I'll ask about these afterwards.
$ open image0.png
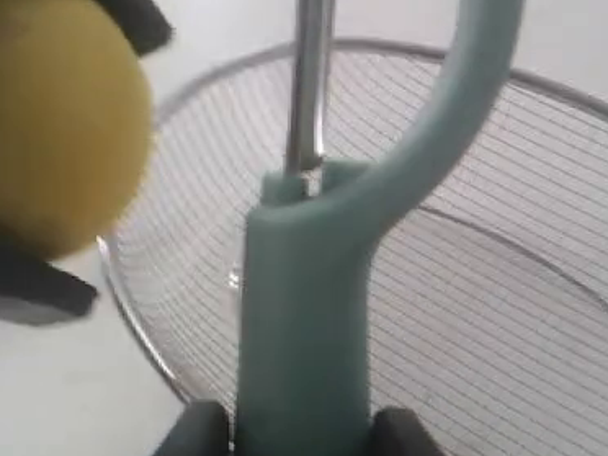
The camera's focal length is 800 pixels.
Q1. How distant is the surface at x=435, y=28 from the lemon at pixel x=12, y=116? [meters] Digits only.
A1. 0.369

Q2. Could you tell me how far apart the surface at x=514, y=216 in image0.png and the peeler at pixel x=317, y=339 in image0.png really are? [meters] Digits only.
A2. 0.295

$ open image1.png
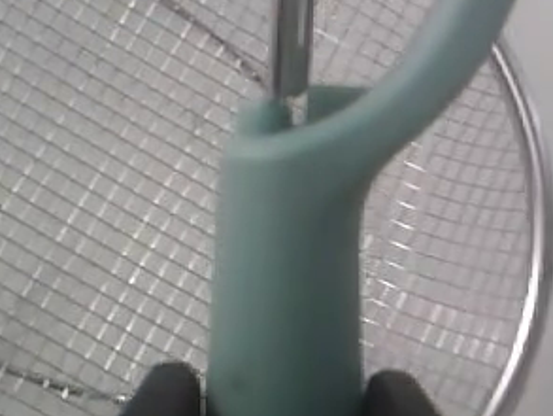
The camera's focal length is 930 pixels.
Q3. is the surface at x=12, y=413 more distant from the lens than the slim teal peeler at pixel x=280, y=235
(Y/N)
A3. Y.

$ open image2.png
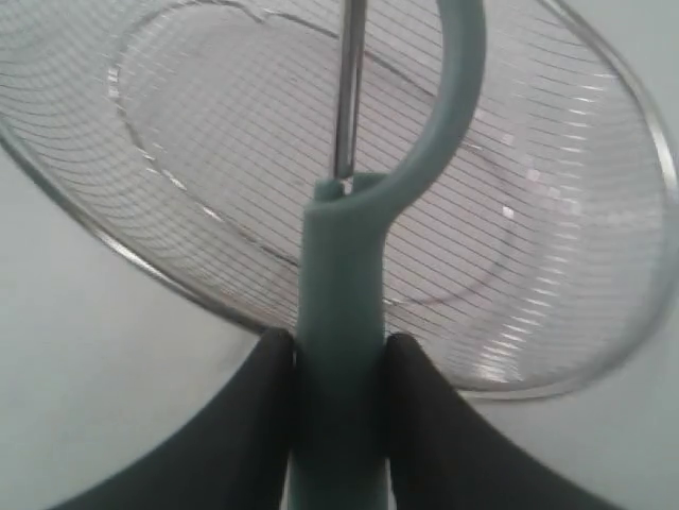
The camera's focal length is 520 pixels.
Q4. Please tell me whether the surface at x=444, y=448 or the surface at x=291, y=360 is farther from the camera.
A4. surface at x=291, y=360

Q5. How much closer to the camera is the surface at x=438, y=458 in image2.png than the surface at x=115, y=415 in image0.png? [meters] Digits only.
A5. 0.258

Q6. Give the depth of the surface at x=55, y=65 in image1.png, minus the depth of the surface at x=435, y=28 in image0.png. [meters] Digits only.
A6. -0.182

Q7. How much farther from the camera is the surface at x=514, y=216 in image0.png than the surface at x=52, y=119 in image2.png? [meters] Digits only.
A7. 0.143

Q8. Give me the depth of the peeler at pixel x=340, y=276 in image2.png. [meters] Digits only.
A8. 0.105

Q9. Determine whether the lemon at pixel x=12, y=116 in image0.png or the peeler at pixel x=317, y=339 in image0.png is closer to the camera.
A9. peeler

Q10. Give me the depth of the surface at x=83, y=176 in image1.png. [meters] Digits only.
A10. 0.287

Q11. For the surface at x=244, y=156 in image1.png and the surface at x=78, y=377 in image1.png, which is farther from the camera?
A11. surface at x=78, y=377 in image1.png

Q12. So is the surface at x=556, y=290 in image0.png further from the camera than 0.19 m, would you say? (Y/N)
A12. Y.

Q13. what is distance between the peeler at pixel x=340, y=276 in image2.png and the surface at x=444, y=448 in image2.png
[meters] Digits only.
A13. 0.041

